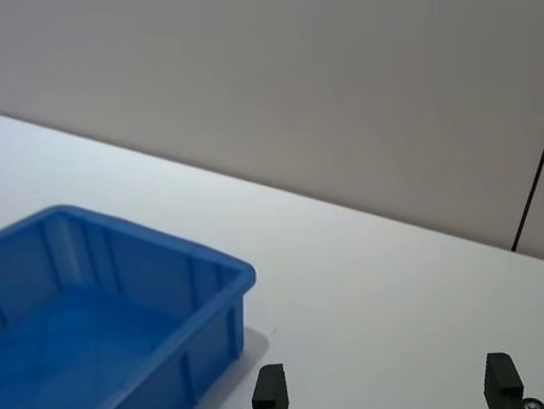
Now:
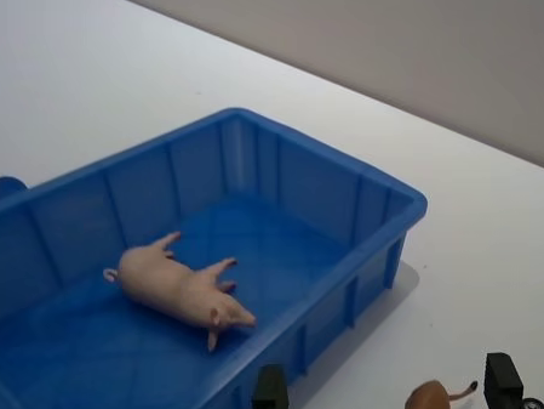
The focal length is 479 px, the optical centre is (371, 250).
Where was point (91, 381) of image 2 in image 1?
out of view
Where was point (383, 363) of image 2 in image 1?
out of view
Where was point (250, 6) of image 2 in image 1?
[86, 100]
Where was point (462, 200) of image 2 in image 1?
[310, 261]
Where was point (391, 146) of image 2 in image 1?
[241, 218]
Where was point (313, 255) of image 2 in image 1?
[156, 339]
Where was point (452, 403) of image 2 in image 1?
out of view
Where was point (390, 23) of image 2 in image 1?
[226, 105]
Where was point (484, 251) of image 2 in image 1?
[331, 306]
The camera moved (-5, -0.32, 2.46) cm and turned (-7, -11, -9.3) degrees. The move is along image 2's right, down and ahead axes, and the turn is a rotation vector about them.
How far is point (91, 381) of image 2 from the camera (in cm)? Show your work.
In image 1: out of view, so can't triangulate
Depth: about 25.4 cm
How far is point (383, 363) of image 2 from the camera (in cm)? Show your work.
In image 1: out of view, so can't triangulate
Depth: about 29.3 cm
